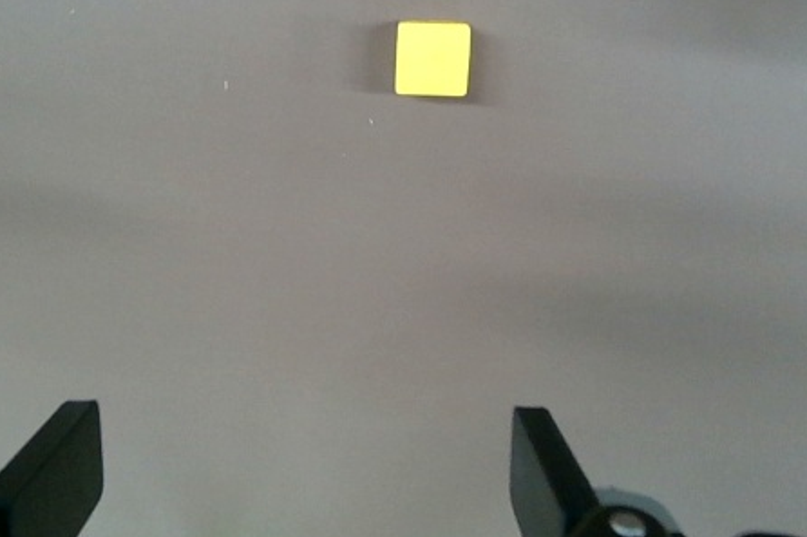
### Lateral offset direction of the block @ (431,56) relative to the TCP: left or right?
Right.

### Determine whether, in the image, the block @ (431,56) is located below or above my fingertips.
Above.

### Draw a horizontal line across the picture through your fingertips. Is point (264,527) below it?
Yes.

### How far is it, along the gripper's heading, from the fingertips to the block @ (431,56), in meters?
About 0.325 meters.

